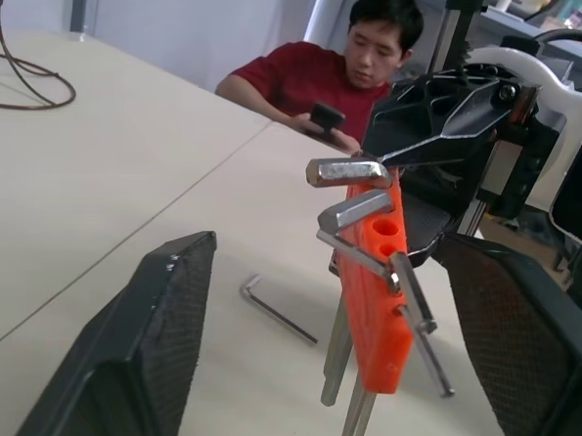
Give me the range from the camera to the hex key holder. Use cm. 8.4 centimetres.
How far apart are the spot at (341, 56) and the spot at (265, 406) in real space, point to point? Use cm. It's about 96.0 centimetres.
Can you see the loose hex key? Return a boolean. true
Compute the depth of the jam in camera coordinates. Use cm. I can't find the jam in this picture.
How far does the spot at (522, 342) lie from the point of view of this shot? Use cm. The spot at (522, 342) sits about 6.6 centimetres away.
